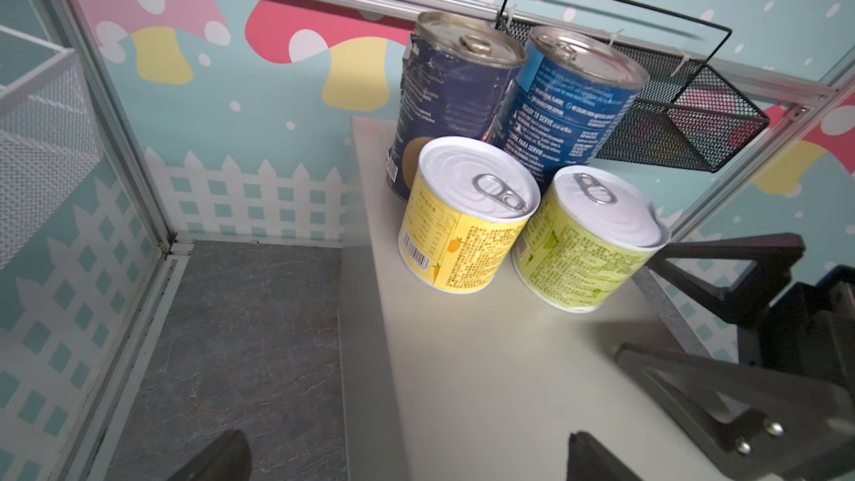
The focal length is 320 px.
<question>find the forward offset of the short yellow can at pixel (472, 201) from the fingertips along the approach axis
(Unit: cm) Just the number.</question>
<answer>11.3</answer>
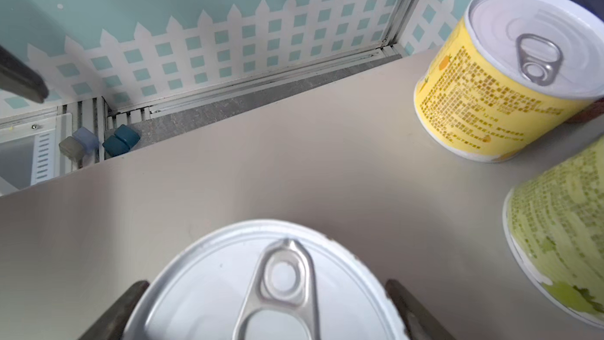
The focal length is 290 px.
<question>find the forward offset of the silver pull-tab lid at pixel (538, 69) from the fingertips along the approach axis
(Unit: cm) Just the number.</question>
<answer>7.4</answer>
